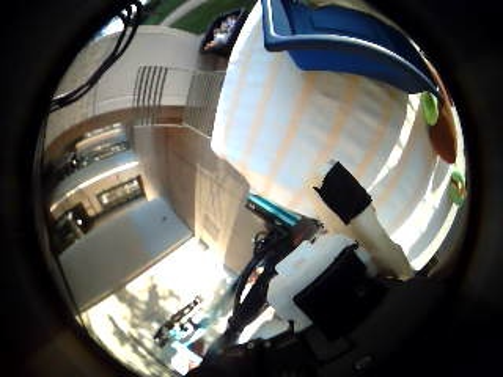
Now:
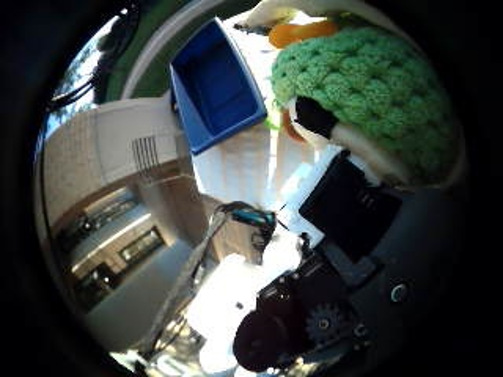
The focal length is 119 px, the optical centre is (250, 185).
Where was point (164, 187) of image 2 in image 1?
[159, 137]
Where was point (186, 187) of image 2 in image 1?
[184, 143]
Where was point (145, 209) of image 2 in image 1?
[134, 156]
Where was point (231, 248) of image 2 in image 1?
[212, 224]
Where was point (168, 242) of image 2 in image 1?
[148, 196]
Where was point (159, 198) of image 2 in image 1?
[151, 147]
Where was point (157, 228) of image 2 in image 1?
[141, 178]
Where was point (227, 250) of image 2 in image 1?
[206, 224]
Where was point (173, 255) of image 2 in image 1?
[150, 211]
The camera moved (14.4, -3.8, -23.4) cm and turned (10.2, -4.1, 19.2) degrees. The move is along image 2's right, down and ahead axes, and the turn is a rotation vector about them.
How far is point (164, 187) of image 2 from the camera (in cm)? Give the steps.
Match in image 1: (159, 137)
Lens distortion: too large to triangulate
Depth ≈ 273.4 cm
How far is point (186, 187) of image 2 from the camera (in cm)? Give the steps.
Match in image 1: (184, 143)
Lens distortion: too large to triangulate
Depth ≈ 215.5 cm
